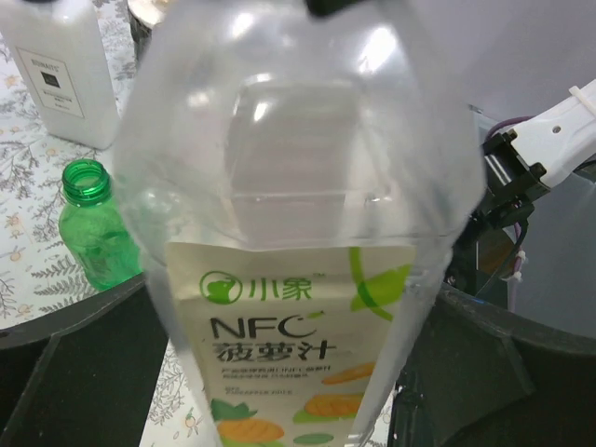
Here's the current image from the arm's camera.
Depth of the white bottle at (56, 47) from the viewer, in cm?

32.3

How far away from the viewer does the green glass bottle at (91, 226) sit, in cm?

25.6

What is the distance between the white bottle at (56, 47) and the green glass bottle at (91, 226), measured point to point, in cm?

18.8

